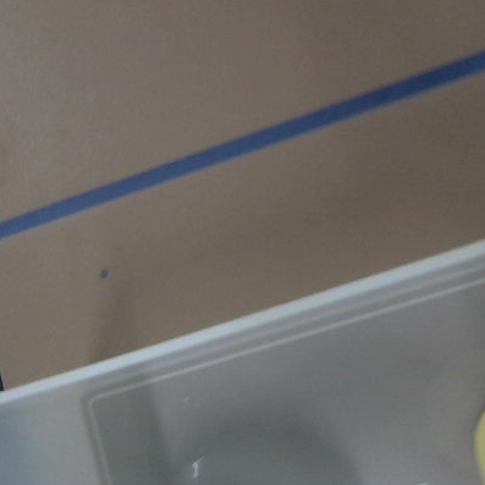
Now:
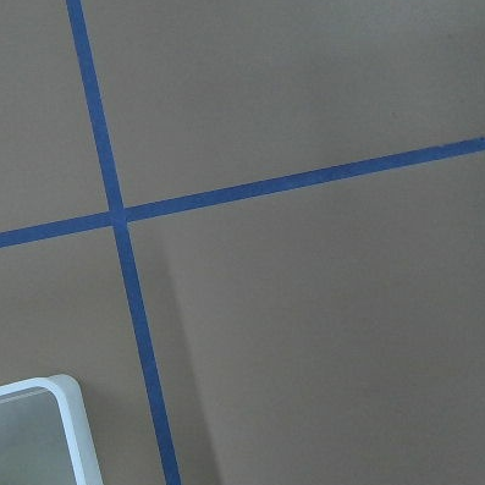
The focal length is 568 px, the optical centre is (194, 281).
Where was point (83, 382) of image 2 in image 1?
out of view
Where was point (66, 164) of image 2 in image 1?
out of view
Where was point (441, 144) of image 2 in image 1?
out of view
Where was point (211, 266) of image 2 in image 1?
out of view
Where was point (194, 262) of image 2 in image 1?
out of view
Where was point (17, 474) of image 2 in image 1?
out of view
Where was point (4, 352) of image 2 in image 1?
out of view
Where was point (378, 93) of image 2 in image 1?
out of view
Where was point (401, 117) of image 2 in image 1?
out of view
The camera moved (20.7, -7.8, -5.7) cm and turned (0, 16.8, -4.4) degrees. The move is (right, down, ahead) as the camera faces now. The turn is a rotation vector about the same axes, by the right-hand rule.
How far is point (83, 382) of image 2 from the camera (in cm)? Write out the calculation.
Same point in image 1: out of view, so can't triangulate
Depth ~ 38.5 cm
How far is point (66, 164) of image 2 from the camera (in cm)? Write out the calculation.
Same point in image 1: out of view, so can't triangulate
Depth ~ 38.9 cm
